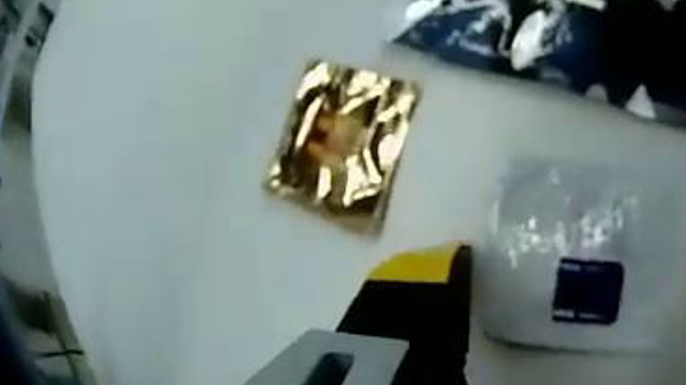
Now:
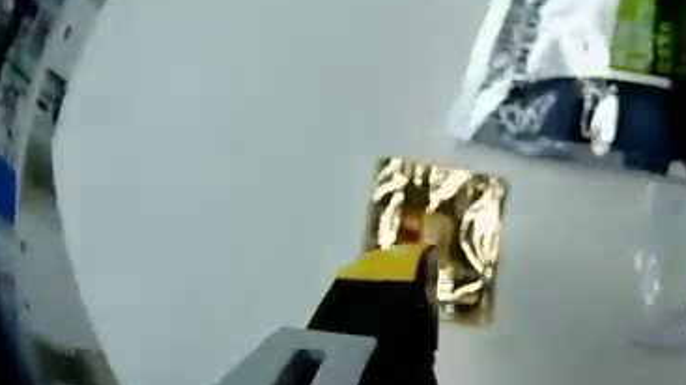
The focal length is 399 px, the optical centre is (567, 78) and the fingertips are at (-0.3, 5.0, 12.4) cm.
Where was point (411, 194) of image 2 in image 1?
[329, 95]
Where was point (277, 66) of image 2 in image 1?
out of view
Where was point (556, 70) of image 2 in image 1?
out of view
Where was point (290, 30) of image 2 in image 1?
out of view
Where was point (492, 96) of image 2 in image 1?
[423, 5]
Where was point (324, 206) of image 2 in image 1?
[252, 105]
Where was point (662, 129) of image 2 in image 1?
[589, 50]
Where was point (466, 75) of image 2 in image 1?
out of view
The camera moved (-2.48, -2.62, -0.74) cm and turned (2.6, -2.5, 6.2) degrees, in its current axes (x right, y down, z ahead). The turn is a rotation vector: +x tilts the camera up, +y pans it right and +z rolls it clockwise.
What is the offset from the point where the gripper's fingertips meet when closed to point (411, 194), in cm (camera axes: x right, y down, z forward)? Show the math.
Match in image 1: (329, 95)
Lens distortion: too large to triangulate
Depth: about 16.0 cm
Right of the camera: about -6.9 cm
Down from the camera: about 5.1 cm
From the fingertips = (right, down, depth) - fingertips = (-6.9, 5.1, 16.0) - (-0.3, 5.0, 12.4) = (-6.6, 0.1, 3.6) cm
Between the fingers? no
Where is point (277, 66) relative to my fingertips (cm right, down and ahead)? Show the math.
Match in image 1: out of view, so can't triangulate
Depth: about 20.1 cm
Right of the camera: about -18.2 cm
Down from the camera: about -0.7 cm
From the fingertips = (right, down, depth) - fingertips = (-18.2, -0.7, 20.1) - (-0.3, 5.0, 12.4) = (-17.9, -5.7, 7.7) cm
Between the fingers? no
